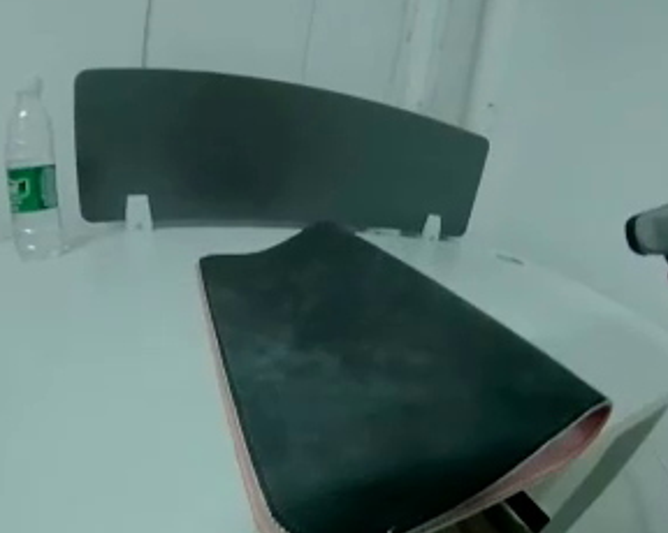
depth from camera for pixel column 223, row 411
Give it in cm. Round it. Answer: 18 cm
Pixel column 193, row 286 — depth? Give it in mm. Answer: 346 mm
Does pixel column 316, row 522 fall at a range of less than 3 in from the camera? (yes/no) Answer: no
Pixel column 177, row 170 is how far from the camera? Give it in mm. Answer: 559 mm
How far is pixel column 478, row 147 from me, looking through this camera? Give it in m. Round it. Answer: 0.78 m
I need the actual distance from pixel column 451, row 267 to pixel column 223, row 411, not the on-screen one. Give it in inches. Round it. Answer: 20 in
